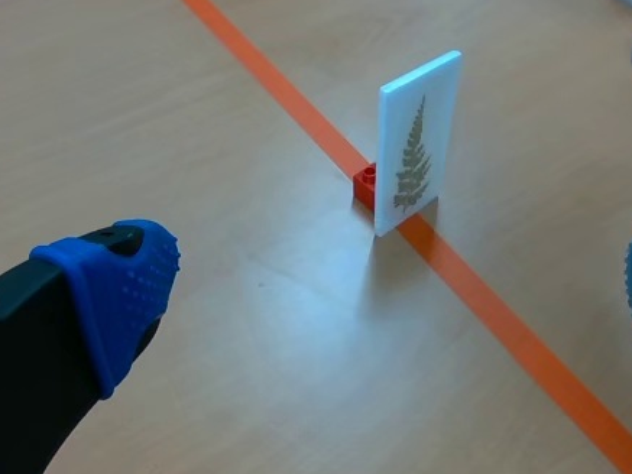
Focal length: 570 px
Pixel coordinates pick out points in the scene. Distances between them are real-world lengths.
Input: Distance from the point at x=130, y=460 to the point at x=171, y=385?
Output: about 1.6 inches
Input: What is the distance between the camera and the point at x=262, y=19?
Output: about 18.5 inches
Input: What's the depth of the point at x=213, y=380 in this frame?
Output: about 12.1 inches
Input: From the point at x=114, y=80, how far is the point at x=262, y=19?
Output: about 5.1 inches
Input: From where this photo was taken, how far away is the point at x=599, y=294?
Output: about 13.0 inches
Input: The point at x=171, y=385 closer than 20 inches to the lens? Write 1 for yes and 0 for no.
Output: 1
Input: Guess how far the point at x=130, y=460 is from the lens.
Output: about 11.4 inches
Input: How far is the point at x=563, y=151 from where the picture was taken?
Output: about 15.4 inches
